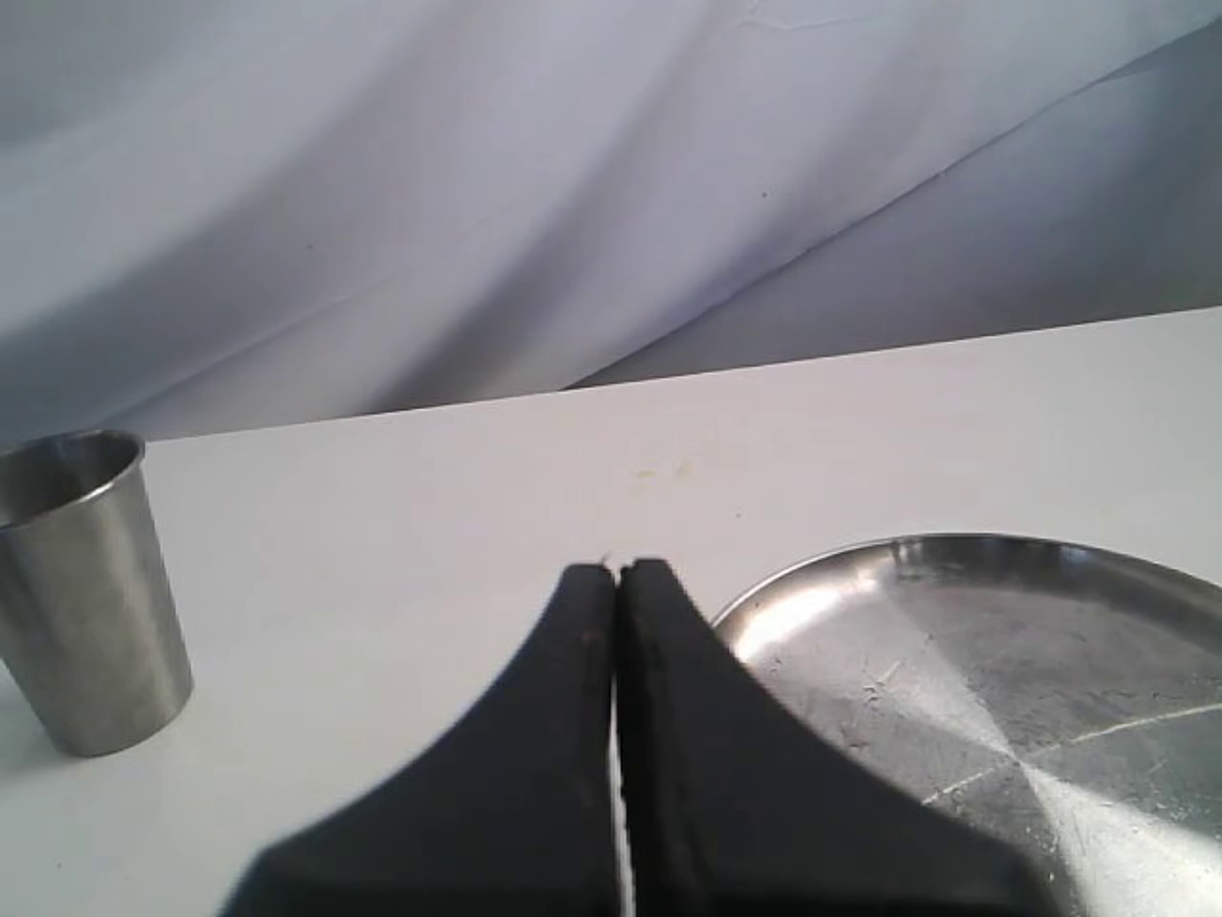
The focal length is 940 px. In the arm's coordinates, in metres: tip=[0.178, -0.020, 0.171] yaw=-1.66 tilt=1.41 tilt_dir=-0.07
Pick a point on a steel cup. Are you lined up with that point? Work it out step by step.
Steel cup: pixel (86, 585)
Spot straight below the gripper: below the image
Offset right in the image ≈ -0.212 m
Offset up in the image ≈ 0.191 m
Image right, in the arm's axes = (cos(yaw), sin(yaw)) = (cos(-1.66), sin(-1.66)) = (-0.089, -0.996)
Image up, in the arm's axes = (-sin(yaw), cos(yaw)) = (0.996, -0.089)
Move = offset right × image right + offset up × image up = -0.212 × (-0.089, -0.996) + 0.191 × (0.996, -0.089) = (0.209, 0.194) m
Target = tip + move = (0.178, -0.020) + (0.209, 0.194) = (0.387, 0.174) m
Distance to move = √(0.209² + 0.194²) = 0.285 m
Lined up (within 0.02 m)? 0.285 ≥ 0.02, so no
